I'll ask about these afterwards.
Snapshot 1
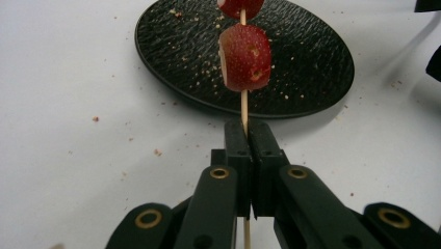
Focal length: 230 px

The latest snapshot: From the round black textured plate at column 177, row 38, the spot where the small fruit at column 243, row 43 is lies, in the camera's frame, 5.2 cm to the right, 5.2 cm down and 12.6 cm back.
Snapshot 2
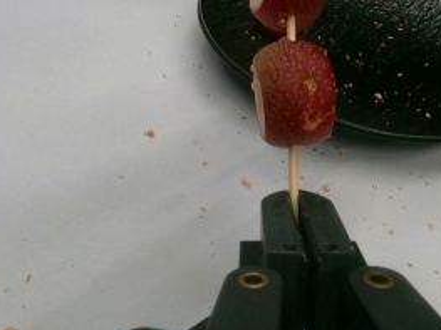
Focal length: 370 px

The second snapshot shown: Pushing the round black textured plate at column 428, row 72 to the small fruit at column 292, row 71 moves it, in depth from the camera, closer
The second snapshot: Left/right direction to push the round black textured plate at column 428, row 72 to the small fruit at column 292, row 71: left.
